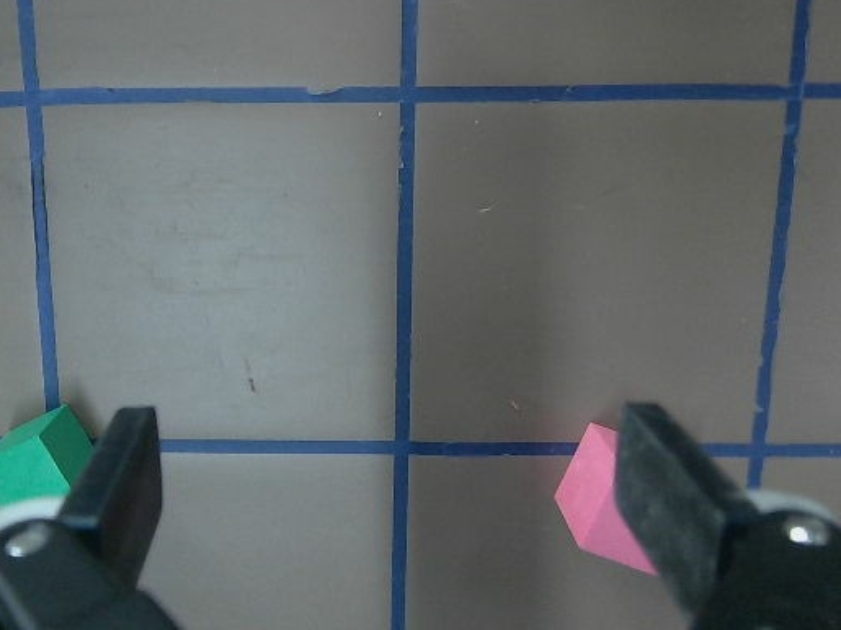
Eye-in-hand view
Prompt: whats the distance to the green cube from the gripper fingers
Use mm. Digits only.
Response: 388

